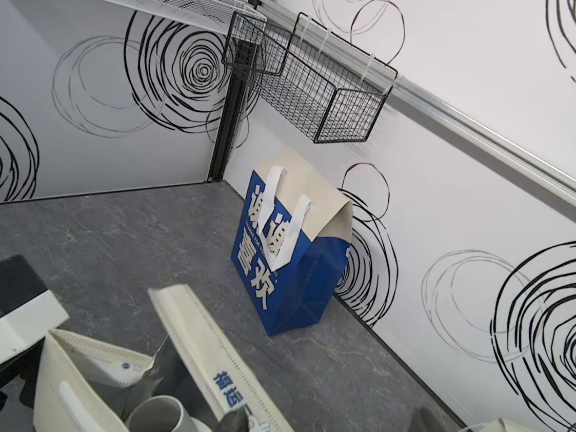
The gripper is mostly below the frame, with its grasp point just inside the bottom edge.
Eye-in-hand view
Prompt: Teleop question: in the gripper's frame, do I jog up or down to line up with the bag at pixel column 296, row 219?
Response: For pointing at the bag at pixel column 296, row 219, the required vertical shift in the gripper frame is down.

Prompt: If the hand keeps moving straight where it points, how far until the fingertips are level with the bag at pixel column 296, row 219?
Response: Roughly 42.1 centimetres.

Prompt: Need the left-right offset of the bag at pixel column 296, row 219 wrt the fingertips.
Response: Roughly 5.6 centimetres left for the bag at pixel column 296, row 219.

